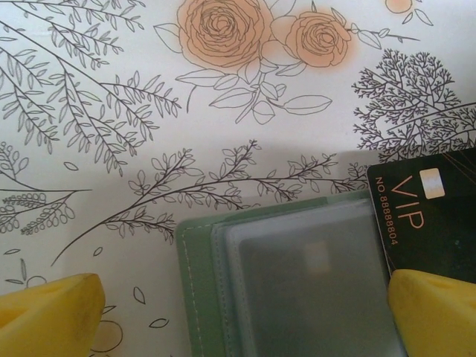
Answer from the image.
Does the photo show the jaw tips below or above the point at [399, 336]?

above

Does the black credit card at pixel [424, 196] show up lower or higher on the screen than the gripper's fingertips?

higher

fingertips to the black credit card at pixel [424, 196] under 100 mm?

yes

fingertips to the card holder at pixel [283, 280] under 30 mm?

yes

